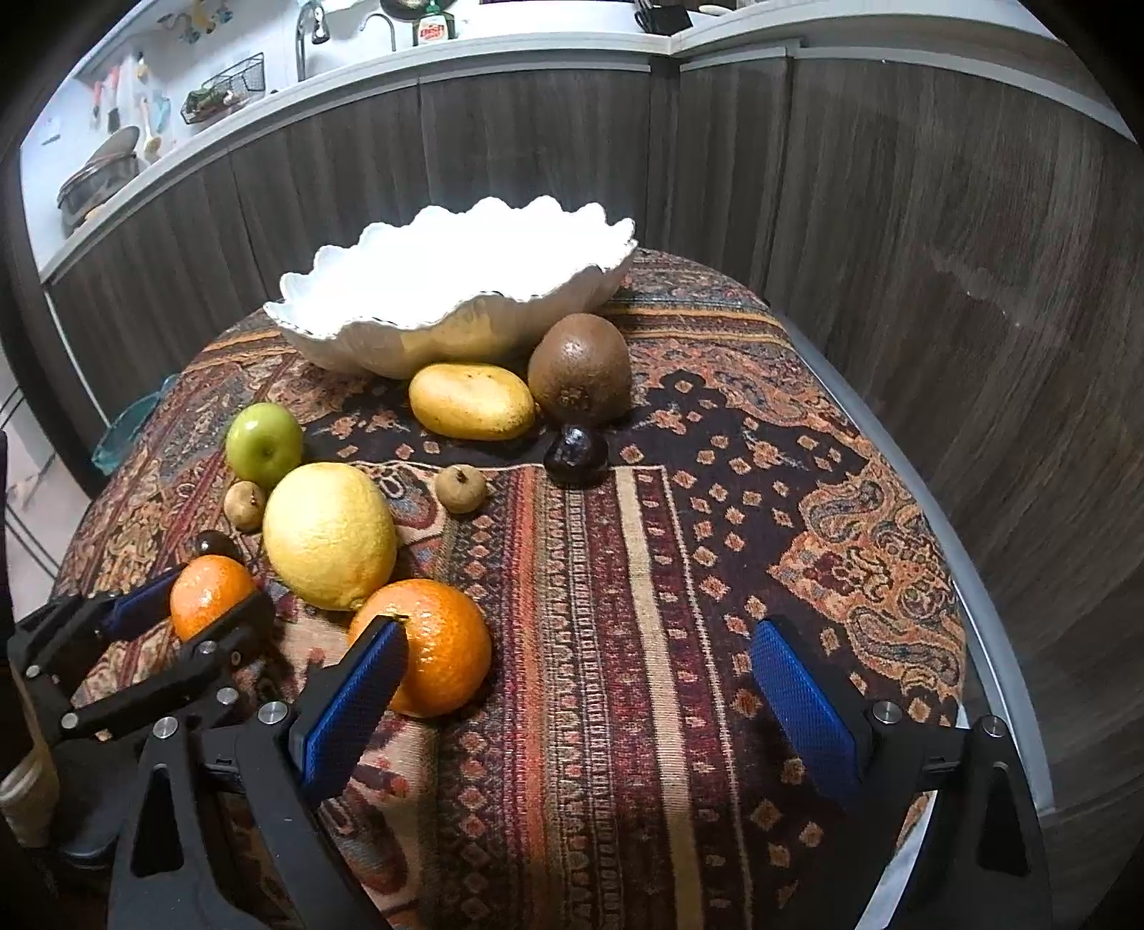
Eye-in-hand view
(1) Toward the patterned cloth at (621, 780): does the brown round fruit at (458, 486) go closer to the camera or farther from the camera?
Solution: closer
(2) The green apple at (264, 437) stays where it is. Does the yellow mango at (458, 401) need to be moved left or right to reach it?
Solution: left
(3) Versus the patterned cloth at (621, 780), is the white scalloped bowl at (422, 305) further right or further left in the image?
Solution: left
(4) Would a robot that picked up the white scalloped bowl at (422, 305) and carried it to the patterned cloth at (621, 780) need to move it farther from the camera or closer to the camera?
Solution: closer
